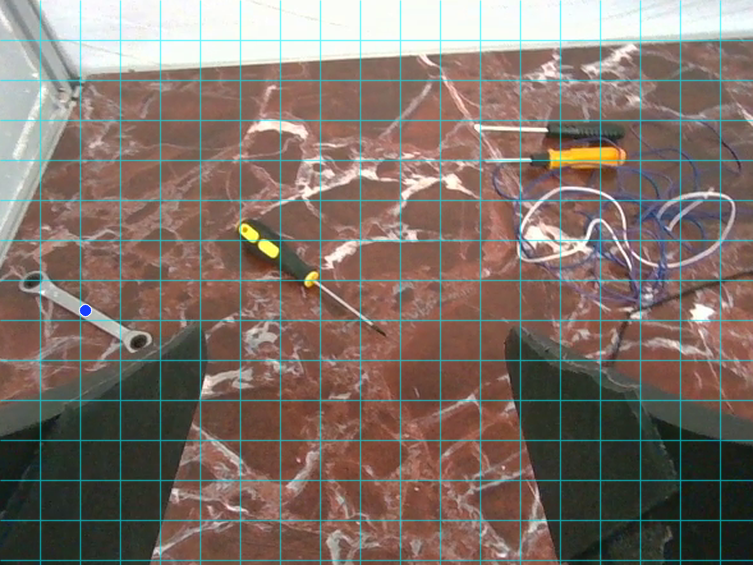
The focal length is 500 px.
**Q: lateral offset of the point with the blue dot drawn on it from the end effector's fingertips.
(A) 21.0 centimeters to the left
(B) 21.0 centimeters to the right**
(A)

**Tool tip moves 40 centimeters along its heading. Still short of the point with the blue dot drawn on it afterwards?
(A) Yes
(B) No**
(B)

